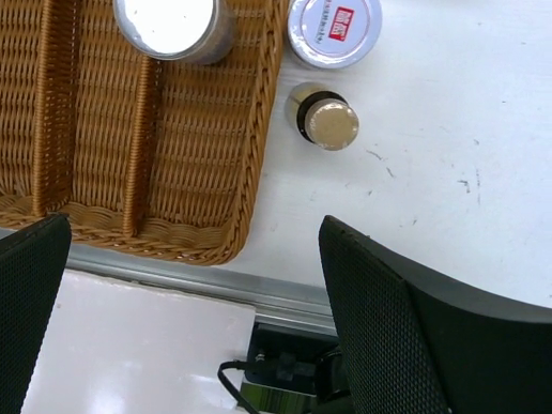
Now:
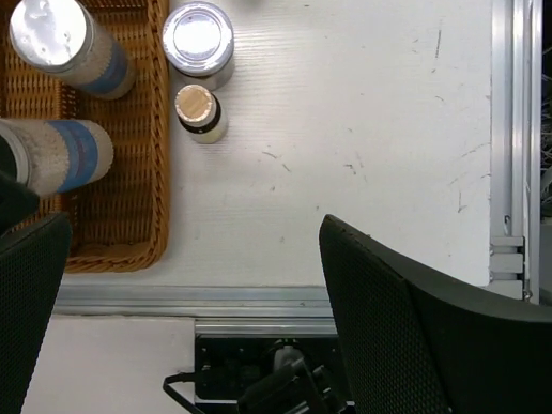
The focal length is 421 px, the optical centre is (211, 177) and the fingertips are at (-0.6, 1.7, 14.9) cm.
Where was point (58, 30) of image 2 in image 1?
[177, 9]
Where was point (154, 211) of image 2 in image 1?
[237, 207]
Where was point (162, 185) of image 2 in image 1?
[250, 181]
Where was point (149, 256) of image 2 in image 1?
[223, 254]
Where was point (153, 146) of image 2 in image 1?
[248, 135]
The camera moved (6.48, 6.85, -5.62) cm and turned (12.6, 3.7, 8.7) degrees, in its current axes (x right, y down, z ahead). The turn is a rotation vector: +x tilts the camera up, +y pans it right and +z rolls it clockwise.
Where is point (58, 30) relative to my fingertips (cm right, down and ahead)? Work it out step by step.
Same point in image 1: (177, 9)
Lens distortion: small
Without the rotation = (177, 9) rotated by (-12.6, -3.7, -8.7) degrees = (135, 116)
Parallax in y = 116 - 30 = 86 px
Pixels from centre = 116 - 177 = -61 px
Depth = (focal length * move down - pixels from centre * move ahead) / parallax = (421 * 6.85 - (-61) * (-5.62)) / 86 = (2883.85 - 342.82) / 86 = 2541.03 / 86 = 29.5 cm
Right of the camera = (x - centre x) * depth / focal length = (58 - 211) * 29.5 / 421 = -10.7 cm
Down from the camera = (y - centre y) * depth / focal length = (30 - 177) * 29.5 / 421 = -10.3 cm
From the fingertips = (right, down, depth) - fingertips = (-10.7, -10.3, 29.5) - (-0.6, 1.7, 14.9) = (-10.1, -12.0, 14.6) cm
Would the fingertips close on that exact spot? no
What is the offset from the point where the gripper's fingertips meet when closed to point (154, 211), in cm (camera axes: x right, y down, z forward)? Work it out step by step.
Same point in image 1: (237, 207)
Lens distortion: small
Without the rotation = (237, 207) rotated by (-12.6, -3.7, -8.7) degrees = (222, 300)
Parallax in y = 300 - 211 = 89 px
Pixels from centre = 300 - 177 = 123 px
Depth = (focal length * move down - pixels from centre * move ahead) / parallax = (421 * 6.85 - 123 * (-5.62)) / 89 = (2883.85 - (-691.26)) / 89 = 3575.11 / 89 = 40.2 cm
Right of the camera = (x - centre x) * depth / focal length = (154 - 211) * 40.2 / 421 = -5.4 cm
Down from the camera = (y - centre y) * depth / focal length = (211 - 177) * 40.2 / 421 = 3.2 cm
From the fingertips = (right, down, depth) - fingertips = (-5.4, 3.2, 40.2) - (-0.6, 1.7, 14.9) = (-4.8, 1.5, 25.3) cm
Would the fingertips close on that exact spot? no
